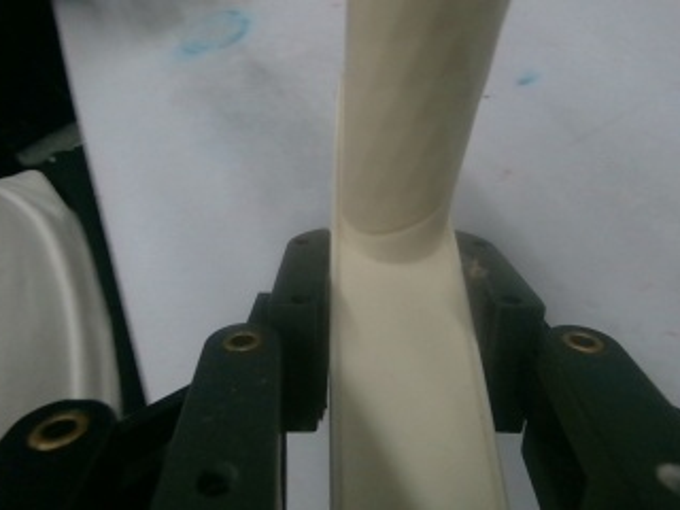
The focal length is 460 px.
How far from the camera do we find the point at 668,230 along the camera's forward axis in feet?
0.581

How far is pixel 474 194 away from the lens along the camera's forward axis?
20.5 cm

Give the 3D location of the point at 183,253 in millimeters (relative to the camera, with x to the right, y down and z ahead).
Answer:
(-76, -1, 227)

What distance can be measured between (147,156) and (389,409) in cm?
24.3

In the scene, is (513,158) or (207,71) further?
(207,71)

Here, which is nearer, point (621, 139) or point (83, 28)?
point (621, 139)

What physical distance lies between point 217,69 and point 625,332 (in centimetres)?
26.6

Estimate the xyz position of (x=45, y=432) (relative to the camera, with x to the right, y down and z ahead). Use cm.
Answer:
(-3.7, 2.2, 5.8)

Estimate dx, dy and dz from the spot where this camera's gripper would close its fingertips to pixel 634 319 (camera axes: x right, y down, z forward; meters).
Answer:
(0.096, 0.017, 0.052)

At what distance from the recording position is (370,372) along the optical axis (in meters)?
0.078

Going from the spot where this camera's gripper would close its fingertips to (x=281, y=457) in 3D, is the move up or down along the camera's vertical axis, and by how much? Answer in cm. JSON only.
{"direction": "down", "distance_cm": 1.7}

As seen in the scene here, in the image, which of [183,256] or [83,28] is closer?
[183,256]

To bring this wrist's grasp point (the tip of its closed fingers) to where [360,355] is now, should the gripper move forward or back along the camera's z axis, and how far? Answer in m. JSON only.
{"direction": "back", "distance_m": 0.032}

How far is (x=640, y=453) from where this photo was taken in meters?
0.050

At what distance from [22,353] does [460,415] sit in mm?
241

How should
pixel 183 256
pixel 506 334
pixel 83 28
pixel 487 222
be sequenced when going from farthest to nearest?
1. pixel 83 28
2. pixel 183 256
3. pixel 487 222
4. pixel 506 334

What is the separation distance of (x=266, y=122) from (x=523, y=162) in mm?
138

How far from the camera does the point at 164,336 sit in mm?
206

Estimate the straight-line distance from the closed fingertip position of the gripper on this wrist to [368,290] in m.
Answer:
0.024

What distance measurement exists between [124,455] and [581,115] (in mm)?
227

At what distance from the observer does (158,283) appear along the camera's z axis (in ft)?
0.726

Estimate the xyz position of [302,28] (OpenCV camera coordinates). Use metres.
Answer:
(-0.024, -0.145, 0.295)

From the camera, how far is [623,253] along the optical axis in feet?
0.580

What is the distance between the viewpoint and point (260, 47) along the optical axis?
29.5 cm

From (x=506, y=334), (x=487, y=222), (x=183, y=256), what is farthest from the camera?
(x=183, y=256)

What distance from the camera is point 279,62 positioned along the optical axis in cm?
28.3

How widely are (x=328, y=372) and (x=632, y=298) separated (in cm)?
14.1
